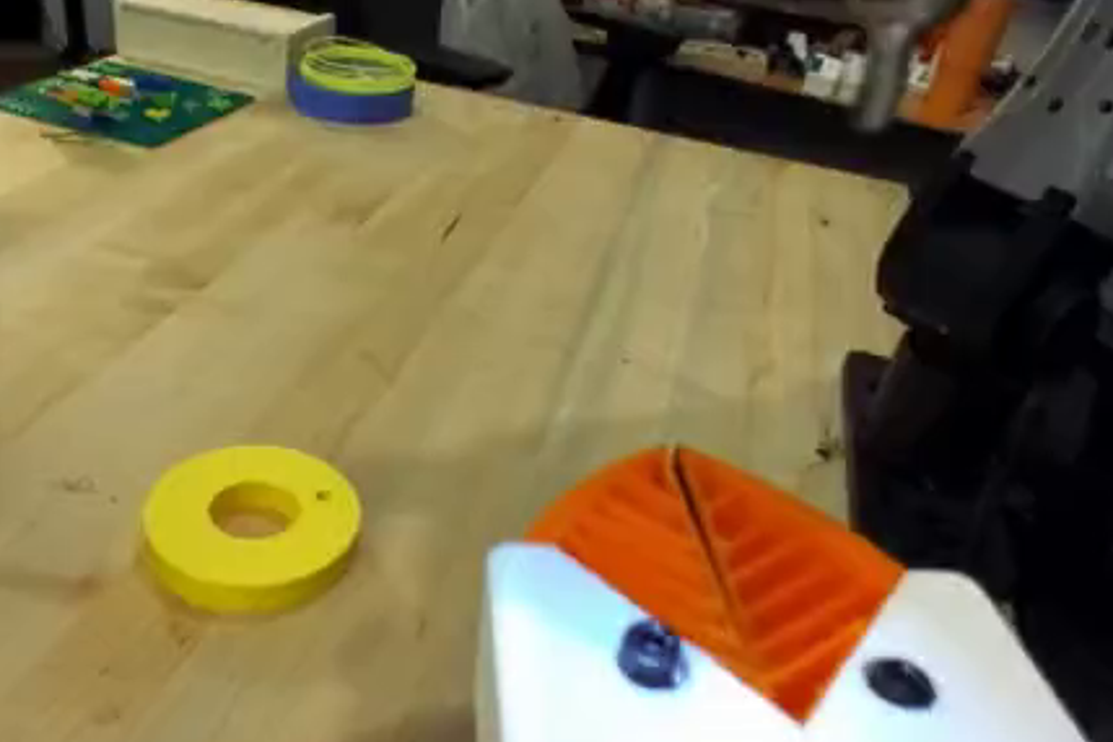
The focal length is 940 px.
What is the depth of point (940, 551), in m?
0.425
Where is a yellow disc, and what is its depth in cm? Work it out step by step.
Pixel: (234, 569)
Edges: (143, 529), (359, 529)
Size in the image = 359 - 143 = 216 px
True size: about 8.5 cm
Depth = focal length * true size / size in the image = 940 * 8.5 / 216 = 37.0 cm
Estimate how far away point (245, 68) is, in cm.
90.3
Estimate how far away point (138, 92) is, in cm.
84.0
